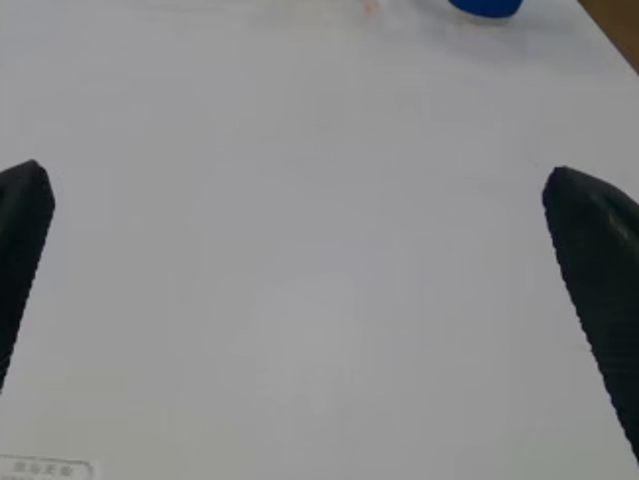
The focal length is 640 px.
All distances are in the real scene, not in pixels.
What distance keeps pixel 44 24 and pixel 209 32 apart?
0.12 meters

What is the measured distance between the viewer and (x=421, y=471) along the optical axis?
24.6cm

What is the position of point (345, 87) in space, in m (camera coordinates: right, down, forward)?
(0.016, -0.102, 0.428)

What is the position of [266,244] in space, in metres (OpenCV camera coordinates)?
(-0.027, 0.002, 0.313)

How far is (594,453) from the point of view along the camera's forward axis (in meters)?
0.27

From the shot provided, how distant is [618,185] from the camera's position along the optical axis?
1.296 ft

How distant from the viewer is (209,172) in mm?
345

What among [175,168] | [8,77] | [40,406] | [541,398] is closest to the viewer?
[40,406]

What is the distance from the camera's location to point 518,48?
1.650ft

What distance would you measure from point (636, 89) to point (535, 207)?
18.1cm

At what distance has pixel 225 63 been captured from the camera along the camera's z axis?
0.42m

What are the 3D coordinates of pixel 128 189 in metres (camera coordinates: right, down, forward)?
(-0.100, -0.026, 0.324)

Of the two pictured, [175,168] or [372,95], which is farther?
[372,95]

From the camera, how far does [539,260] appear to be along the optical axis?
1.109 ft

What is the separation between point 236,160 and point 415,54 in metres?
0.19

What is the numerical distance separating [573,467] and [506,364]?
0.154ft

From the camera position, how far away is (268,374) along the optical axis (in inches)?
10.32

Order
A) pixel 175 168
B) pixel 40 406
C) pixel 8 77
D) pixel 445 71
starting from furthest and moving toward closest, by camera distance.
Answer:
1. pixel 445 71
2. pixel 8 77
3. pixel 175 168
4. pixel 40 406

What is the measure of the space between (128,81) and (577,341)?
0.959ft

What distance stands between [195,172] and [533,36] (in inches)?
12.66

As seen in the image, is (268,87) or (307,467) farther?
(268,87)

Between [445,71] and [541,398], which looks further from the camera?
[445,71]

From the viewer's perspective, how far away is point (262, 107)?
0.40 meters
